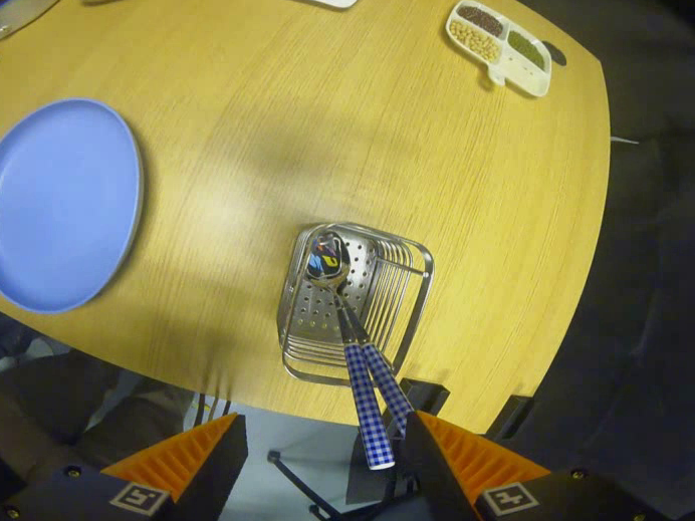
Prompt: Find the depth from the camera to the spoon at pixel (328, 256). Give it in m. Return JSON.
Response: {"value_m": 0.265}

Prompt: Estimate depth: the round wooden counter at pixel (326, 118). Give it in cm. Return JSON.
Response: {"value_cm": 25.7}

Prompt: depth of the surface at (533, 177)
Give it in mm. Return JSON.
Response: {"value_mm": 318}

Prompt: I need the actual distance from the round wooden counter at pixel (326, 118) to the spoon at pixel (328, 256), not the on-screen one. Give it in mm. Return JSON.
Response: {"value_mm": 135}

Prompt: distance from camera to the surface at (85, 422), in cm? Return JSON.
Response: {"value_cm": 34.5}

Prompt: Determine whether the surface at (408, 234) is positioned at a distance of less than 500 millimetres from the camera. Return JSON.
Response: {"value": true}

